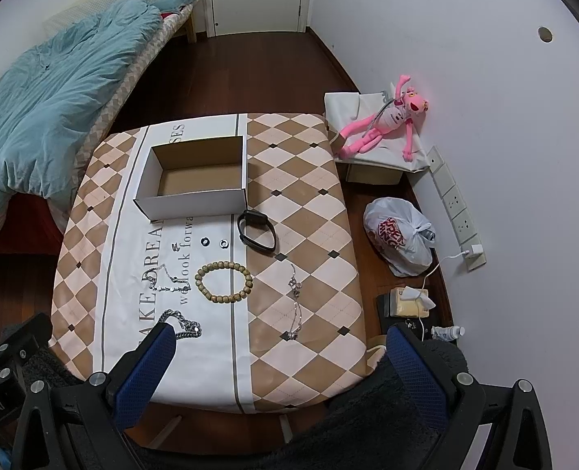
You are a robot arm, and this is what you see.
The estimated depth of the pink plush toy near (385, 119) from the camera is 842 mm.
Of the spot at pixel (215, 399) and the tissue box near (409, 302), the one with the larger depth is the tissue box near (409, 302).
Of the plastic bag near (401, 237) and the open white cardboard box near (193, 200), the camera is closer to the open white cardboard box.
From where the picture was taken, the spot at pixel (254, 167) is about 468 mm away.
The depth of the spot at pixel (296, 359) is 325 mm.
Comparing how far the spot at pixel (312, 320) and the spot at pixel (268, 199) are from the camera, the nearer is the spot at pixel (312, 320).
